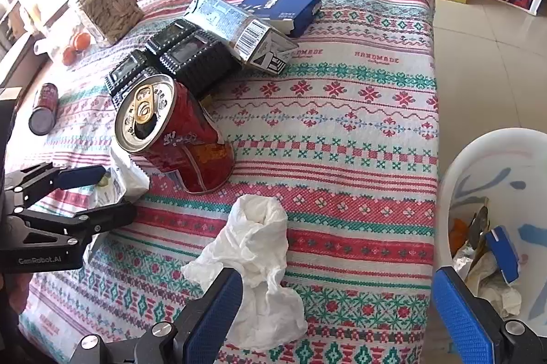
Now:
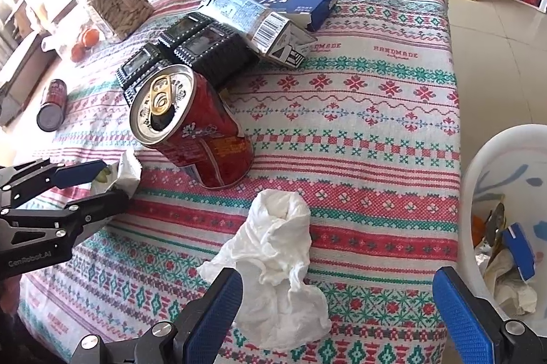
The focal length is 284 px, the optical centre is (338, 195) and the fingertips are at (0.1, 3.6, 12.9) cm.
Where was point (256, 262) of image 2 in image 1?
[236, 264]
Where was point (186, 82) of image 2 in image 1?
[167, 92]
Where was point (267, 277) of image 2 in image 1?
[246, 279]
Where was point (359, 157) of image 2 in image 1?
[336, 162]
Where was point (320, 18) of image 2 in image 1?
[303, 24]
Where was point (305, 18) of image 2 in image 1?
[287, 24]
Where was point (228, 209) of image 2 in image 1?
[210, 214]
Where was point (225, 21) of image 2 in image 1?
[209, 29]
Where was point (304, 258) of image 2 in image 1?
[281, 261]
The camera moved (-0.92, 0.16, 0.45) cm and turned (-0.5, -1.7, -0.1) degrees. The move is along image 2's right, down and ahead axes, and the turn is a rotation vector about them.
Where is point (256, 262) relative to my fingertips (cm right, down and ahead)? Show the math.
Match in image 1: (236, 264)
Lens distortion: too large to triangulate
Depth by eye ~ 14.3 cm
Right of the camera ~ -4.3 cm
Down from the camera ~ 3.5 cm
From the fingertips = (right, down, depth) - fingertips = (-4.3, 3.5, 14.3) - (0.1, 3.6, 12.9) = (-4.4, -0.1, 1.4) cm
Would the fingertips close on that exact spot? maybe
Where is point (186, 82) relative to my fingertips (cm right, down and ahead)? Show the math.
Match in image 1: (167, 92)
Lens distortion: too large to triangulate
Depth by eye ~ 12.4 cm
Right of the camera ~ -7.9 cm
Down from the camera ~ -5.9 cm
From the fingertips = (right, down, depth) - fingertips = (-7.9, -5.9, 12.4) - (0.1, 3.6, 12.9) = (-8.0, -9.5, -0.5) cm
Would the fingertips close on that exact spot? no
